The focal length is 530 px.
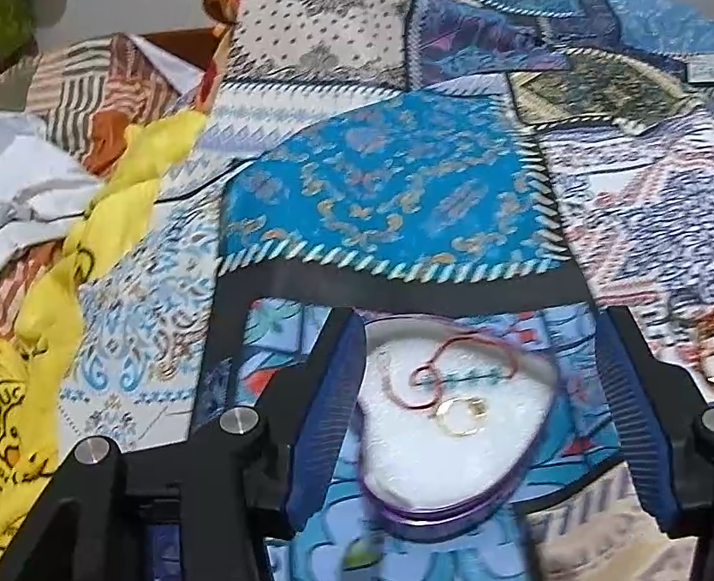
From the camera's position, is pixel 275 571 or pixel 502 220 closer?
pixel 275 571

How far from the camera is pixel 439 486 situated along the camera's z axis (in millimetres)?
202

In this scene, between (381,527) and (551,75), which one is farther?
(551,75)

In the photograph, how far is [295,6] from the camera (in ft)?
1.906

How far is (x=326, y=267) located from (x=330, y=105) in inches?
12.58

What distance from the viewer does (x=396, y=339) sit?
0.254m

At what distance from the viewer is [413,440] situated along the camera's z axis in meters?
0.222

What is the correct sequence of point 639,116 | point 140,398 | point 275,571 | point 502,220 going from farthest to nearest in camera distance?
1. point 639,116
2. point 502,220
3. point 140,398
4. point 275,571

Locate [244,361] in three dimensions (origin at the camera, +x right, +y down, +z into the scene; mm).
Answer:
(-59, 37, 267)

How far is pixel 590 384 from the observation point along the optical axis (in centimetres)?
23.5

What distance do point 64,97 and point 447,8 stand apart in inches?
28.33

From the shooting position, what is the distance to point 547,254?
1.054 ft

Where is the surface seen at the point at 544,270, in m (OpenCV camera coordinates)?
(0.115, -0.011, 0.310)

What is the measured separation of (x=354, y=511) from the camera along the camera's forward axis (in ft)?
0.720

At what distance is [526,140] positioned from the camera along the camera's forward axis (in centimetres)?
38.3

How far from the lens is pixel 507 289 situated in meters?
0.304

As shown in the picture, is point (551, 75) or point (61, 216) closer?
point (551, 75)

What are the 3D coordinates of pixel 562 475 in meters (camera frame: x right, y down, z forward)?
(0.087, 0.087, 0.215)

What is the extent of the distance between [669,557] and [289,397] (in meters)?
0.156

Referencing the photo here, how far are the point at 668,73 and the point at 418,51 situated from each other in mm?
324

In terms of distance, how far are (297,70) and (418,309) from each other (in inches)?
15.63

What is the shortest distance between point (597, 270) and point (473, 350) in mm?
109

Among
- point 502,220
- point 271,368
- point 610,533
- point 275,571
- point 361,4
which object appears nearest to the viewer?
point 610,533
